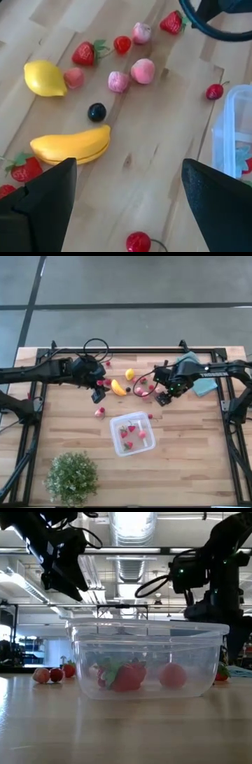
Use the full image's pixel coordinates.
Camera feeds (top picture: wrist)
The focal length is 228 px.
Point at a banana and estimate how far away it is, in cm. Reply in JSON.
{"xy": [71, 145], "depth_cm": 25.4}
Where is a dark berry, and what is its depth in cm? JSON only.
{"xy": [97, 111], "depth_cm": 28.4}
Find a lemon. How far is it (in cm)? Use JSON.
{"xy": [45, 77], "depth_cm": 27.4}
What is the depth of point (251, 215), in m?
0.062
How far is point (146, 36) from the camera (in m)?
0.330
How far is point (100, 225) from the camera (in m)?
0.257
